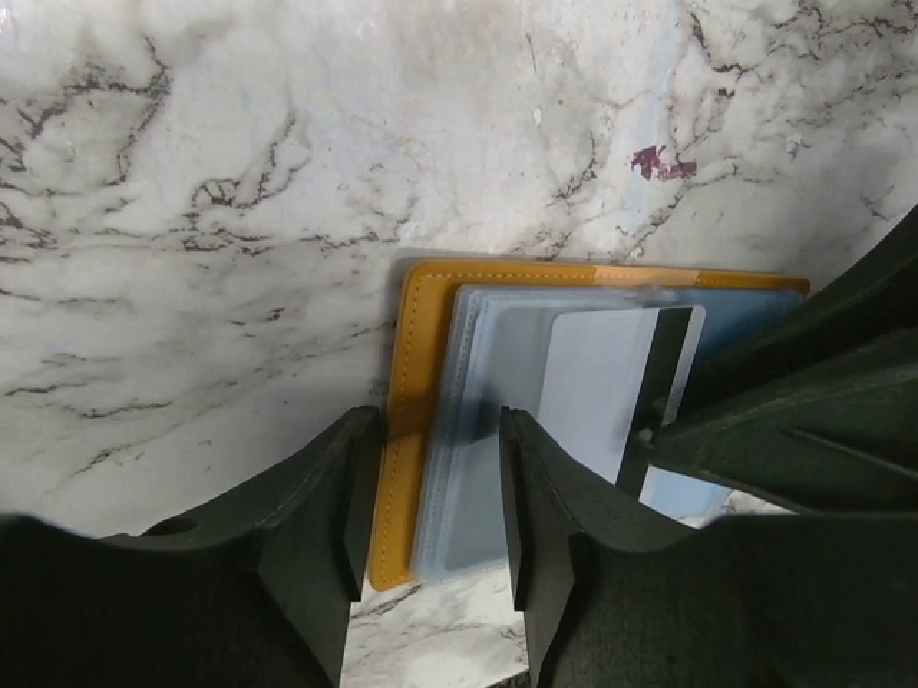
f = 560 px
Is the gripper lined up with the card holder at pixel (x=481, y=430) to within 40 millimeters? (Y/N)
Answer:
Y
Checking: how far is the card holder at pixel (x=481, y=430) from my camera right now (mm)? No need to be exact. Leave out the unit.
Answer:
157
